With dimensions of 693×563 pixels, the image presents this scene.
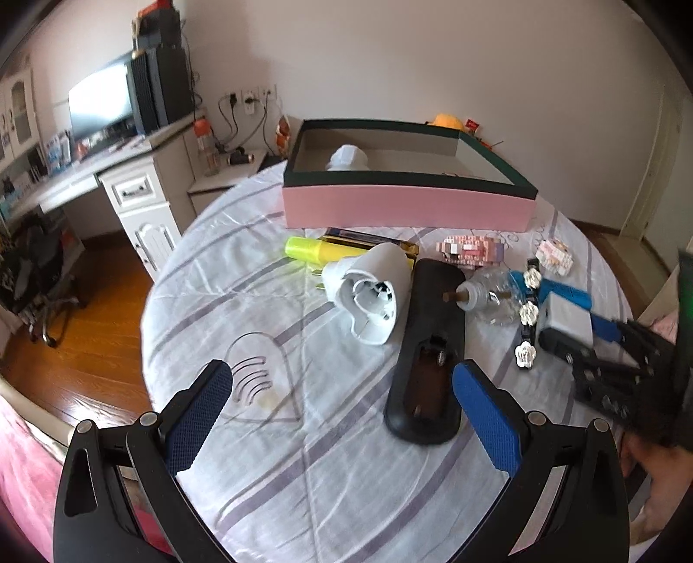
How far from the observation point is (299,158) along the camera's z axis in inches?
12.05

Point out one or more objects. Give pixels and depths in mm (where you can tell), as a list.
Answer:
- yellow highlighter (311, 250): 205 mm
- black remote (426, 359): 147 mm
- clear bottle (493, 296)
- pink box (406, 203): 240 mm
- desk (130, 173): 672 mm

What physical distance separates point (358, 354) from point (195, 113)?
131.6 centimetres

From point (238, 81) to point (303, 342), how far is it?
1.32 metres

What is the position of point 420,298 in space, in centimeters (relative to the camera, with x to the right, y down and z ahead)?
(5.7, 0.9, 18.1)

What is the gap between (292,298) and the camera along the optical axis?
192 millimetres

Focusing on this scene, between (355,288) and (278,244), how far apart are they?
0.10 meters

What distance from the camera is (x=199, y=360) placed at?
153 millimetres

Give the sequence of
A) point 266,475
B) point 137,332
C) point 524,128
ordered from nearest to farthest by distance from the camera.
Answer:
point 266,475, point 137,332, point 524,128

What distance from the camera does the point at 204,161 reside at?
958mm

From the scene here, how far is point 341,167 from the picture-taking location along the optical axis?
257 millimetres

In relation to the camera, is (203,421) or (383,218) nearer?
(203,421)

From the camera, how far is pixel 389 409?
0.419 ft

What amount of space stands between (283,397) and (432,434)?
0.08m

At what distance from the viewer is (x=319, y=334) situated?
6.73 inches

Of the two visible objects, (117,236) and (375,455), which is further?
(117,236)

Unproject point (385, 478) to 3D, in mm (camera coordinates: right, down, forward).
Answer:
(23, 98, 108)

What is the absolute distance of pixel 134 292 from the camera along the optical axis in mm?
1115
